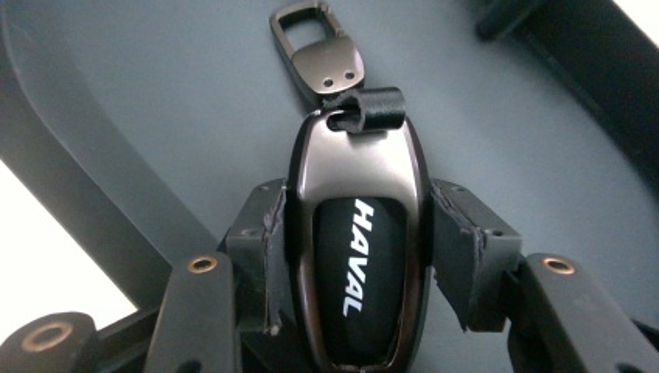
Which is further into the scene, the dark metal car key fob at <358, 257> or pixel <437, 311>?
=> pixel <437, 311>
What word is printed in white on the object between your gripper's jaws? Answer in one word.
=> HAVAL
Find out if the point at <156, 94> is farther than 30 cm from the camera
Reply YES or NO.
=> NO
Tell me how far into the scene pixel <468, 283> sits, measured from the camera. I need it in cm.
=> approximately 6.9 cm
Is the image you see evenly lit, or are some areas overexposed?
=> Some areas near the edges are overexposed to plain white, while the rest is fairly dim.
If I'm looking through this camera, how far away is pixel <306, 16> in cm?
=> approximately 12.2 cm
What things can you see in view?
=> A key fob with a metal clip, a dark grey container and gripper jaws.
